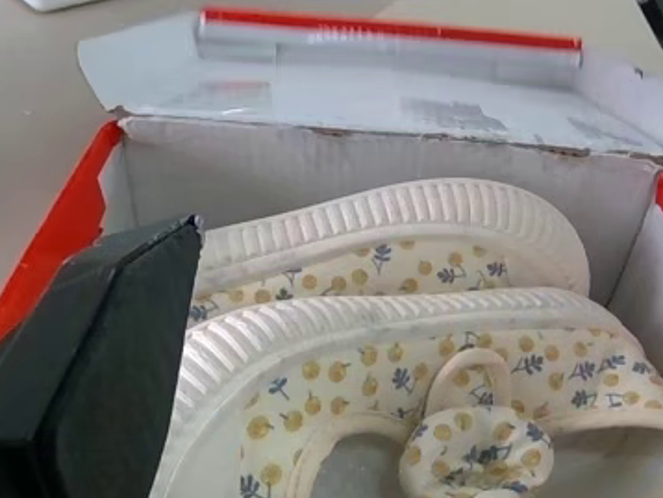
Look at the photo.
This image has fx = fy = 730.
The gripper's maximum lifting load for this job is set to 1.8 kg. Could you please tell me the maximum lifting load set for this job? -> The maximum lifting load is set to 1.8 kg.
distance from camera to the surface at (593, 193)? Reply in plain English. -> Somewhere near 9.7 inches.
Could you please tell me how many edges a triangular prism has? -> Nine edges
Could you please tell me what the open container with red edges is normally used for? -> It is normally used for storing or carrying items.
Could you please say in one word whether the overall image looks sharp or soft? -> Soft
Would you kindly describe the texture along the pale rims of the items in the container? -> Evenly spaced raised ridges
